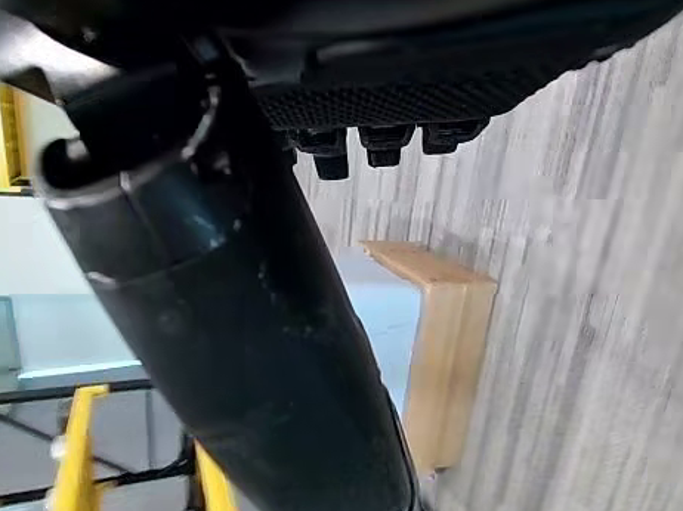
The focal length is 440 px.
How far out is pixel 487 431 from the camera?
1021mm

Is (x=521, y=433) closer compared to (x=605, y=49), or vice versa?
(x=605, y=49)

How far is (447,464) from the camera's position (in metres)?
1.071

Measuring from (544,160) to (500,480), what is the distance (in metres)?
0.699

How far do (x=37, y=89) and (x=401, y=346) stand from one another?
918 millimetres

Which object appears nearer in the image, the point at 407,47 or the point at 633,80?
the point at 407,47

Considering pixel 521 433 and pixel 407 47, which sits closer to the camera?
pixel 407 47

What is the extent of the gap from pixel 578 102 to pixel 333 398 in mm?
905

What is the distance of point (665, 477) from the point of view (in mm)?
662

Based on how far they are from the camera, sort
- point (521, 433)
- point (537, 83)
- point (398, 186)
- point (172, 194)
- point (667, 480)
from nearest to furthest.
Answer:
point (172, 194), point (537, 83), point (667, 480), point (521, 433), point (398, 186)

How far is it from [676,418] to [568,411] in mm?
189

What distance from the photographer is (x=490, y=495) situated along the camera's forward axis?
3.313 feet

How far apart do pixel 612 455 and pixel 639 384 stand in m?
0.138

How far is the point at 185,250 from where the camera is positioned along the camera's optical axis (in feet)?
0.169

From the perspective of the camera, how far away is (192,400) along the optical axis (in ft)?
0.203

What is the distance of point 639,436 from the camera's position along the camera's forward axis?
701 millimetres

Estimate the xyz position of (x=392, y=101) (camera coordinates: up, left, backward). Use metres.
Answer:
(0.027, -0.009, -0.080)

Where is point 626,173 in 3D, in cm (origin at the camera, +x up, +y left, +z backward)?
(13.1, -45.5, -73.0)

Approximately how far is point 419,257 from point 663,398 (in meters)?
0.593

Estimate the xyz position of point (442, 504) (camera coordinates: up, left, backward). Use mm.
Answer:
(-679, -275, -1181)

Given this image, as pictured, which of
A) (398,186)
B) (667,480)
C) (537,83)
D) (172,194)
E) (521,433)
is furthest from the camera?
(398,186)

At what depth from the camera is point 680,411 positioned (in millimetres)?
646

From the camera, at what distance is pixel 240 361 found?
2.26 inches
